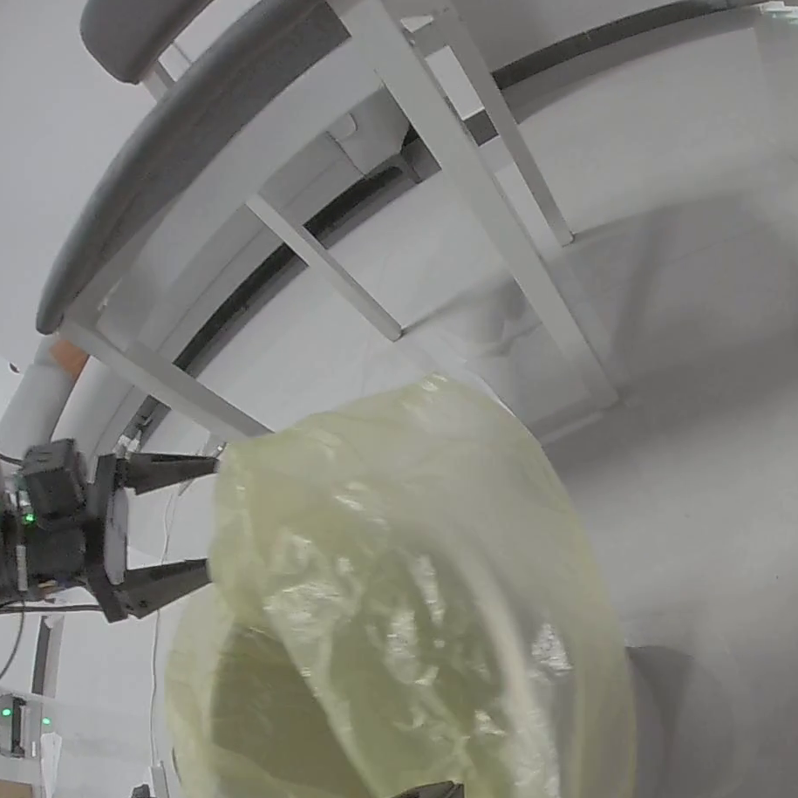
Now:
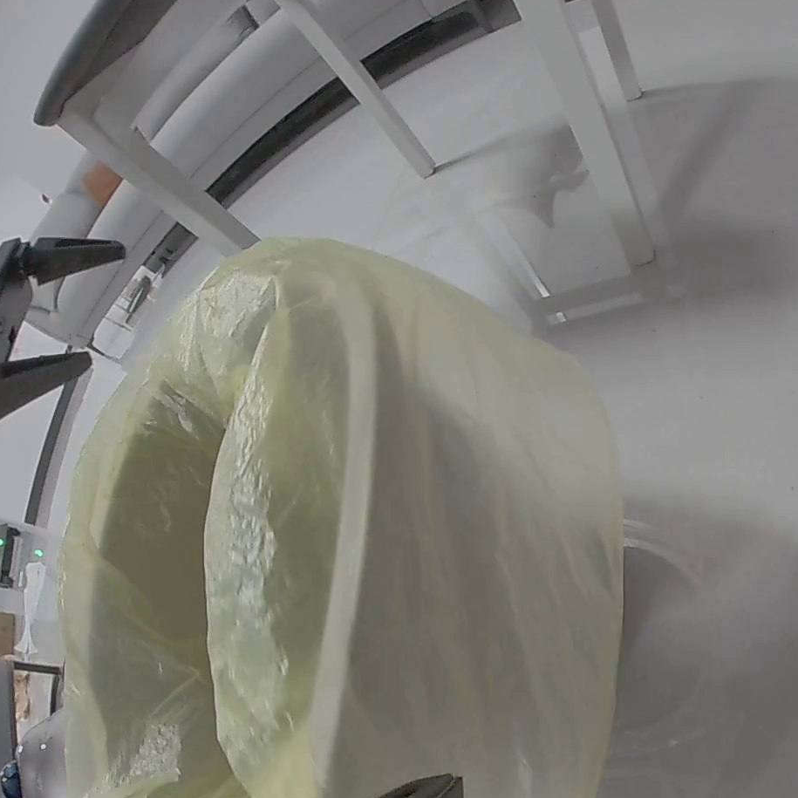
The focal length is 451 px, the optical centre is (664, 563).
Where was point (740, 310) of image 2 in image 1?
[701, 432]
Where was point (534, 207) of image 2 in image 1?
[499, 355]
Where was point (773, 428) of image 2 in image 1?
[749, 528]
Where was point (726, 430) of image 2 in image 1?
[711, 538]
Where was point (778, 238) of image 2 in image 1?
[719, 359]
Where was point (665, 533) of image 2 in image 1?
[680, 634]
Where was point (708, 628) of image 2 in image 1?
[732, 705]
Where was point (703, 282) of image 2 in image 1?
[665, 411]
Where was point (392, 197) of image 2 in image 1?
[367, 359]
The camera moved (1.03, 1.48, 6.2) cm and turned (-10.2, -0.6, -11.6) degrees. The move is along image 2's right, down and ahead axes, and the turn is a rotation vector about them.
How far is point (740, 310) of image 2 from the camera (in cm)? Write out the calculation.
Same point in image 1: (701, 432)
Lens distortion: too large to triangulate
Depth ≈ 33.6 cm
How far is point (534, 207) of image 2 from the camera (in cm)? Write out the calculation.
Same point in image 1: (499, 355)
Lens distortion: too large to triangulate
Depth ≈ 42.8 cm
